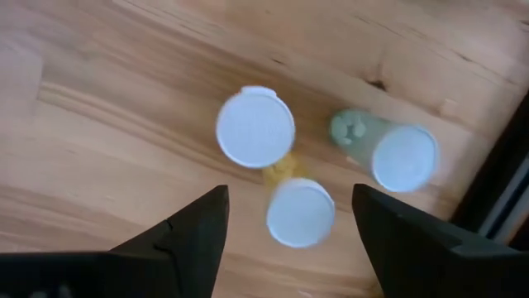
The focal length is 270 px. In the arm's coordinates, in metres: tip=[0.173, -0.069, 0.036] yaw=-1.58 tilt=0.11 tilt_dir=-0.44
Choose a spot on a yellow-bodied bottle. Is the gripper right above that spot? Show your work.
Yellow-bodied bottle: pixel (299, 210)
Going straight down, the gripper lands at: (296, 194)
Offset right in the image ≈ 0.000 m
Offset up in the image ≈ -0.002 m
Image right, in the arm's axes = (cos(yaw), sin(yaw)) = (cos(-1.58), sin(-1.58)) = (-0.009, -1.000)
Image up, in the arm's axes = (-sin(yaw), cos(yaw)) = (1.000, -0.009)
Move = offset right * image right + offset up * image up = 0.000 * (-0.009, -1.000) + (-0.002) * (1.000, -0.009) = (-0.002, 0.000) m
Goal = tip + move = (0.173, -0.069) + (-0.002, 0.000) = (0.171, -0.069) m
Distance to move = sqrt((-0.002)^2 + 0.000^2) = 0.002 m
Lined up (within 0.02 m)? 0.002 < 0.02, so yes
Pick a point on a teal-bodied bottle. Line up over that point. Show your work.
Teal-bodied bottle: pixel (388, 149)
Going straight down, the gripper lands at: (296, 194)
Offset right in the image ≈ 0.033 m
Offset up in the image ≈ 0.021 m
Image right, in the arm's axes = (cos(yaw), sin(yaw)) = (cos(-1.58), sin(-1.58)) = (-0.009, -1.000)
Image up, in the arm's axes = (-sin(yaw), cos(yaw)) = (1.000, -0.009)
Move = offset right * image right + offset up * image up = 0.033 * (-0.009, -1.000) + 0.021 * (1.000, -0.009) = (0.021, -0.033) m
Goal = tip + move = (0.173, -0.069) + (0.021, -0.033) = (0.194, -0.102) m
Distance to move = sqrt(0.021^2 + (-0.033)^2) = 0.039 m
Lined up to begin with (within 0.02 m)? 0.039 >= 0.02, so no
